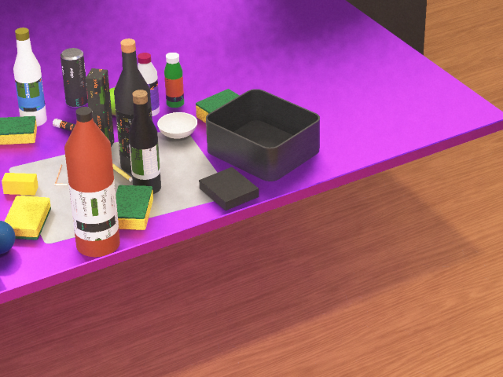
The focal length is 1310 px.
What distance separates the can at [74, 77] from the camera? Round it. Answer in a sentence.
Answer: The camera is 300 cm from the can at [74, 77].
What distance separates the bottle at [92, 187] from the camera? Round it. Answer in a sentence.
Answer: The camera is 248 cm from the bottle at [92, 187].
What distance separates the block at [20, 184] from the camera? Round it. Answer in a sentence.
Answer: The camera is 274 cm from the block at [20, 184].
